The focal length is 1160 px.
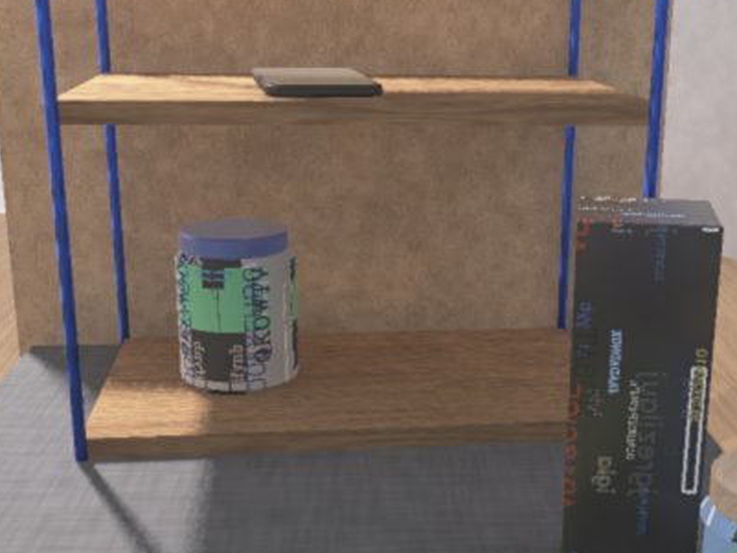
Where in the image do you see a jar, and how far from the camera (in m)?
(238, 305), 0.843 m

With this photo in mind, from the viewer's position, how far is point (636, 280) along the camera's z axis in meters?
0.543

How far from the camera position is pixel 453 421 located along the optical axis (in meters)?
0.808

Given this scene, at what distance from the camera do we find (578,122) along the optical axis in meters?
0.757

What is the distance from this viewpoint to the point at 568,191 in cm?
100.1

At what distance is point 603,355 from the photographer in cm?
55.4

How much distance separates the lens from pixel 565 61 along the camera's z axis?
98.7 cm

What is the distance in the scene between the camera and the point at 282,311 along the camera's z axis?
862 mm

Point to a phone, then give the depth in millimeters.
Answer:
[315, 83], 769 millimeters

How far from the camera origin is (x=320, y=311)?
40.84 inches

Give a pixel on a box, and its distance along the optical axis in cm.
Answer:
(638, 399), 55.6 cm

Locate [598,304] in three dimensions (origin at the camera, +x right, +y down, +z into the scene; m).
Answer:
(0.109, 0.013, 0.549)
